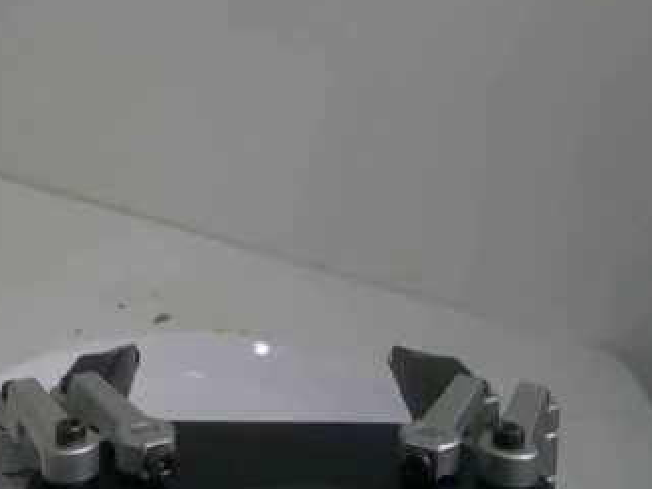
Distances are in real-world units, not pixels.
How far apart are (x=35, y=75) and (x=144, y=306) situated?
0.825 feet

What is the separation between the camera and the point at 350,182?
547 millimetres

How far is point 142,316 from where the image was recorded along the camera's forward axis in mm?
428

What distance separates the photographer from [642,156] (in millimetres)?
517

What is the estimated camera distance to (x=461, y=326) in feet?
1.792

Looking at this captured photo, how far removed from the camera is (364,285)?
566 mm

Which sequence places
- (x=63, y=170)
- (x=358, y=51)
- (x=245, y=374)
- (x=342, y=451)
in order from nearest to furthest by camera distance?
(x=342, y=451), (x=245, y=374), (x=358, y=51), (x=63, y=170)

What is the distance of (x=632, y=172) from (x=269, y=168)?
27.5 centimetres

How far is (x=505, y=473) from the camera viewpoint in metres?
0.153

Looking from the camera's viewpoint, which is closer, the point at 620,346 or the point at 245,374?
the point at 245,374

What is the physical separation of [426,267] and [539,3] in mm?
219

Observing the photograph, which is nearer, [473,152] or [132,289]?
[132,289]

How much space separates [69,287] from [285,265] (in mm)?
190

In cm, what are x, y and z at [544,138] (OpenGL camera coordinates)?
(16.1, 8.1, -51.9)

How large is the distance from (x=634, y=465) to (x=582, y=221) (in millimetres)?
186

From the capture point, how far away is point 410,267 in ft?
1.866

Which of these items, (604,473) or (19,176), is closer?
(604,473)

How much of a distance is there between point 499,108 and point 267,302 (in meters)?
0.227

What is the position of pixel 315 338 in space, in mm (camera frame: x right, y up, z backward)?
(-9, -64, -466)

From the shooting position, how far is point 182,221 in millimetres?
576

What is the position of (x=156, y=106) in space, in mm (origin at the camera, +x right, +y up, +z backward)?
(-144, 117, -541)

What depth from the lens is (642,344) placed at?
1.876 feet

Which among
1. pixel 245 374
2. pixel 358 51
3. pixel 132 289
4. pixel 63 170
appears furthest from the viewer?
pixel 63 170
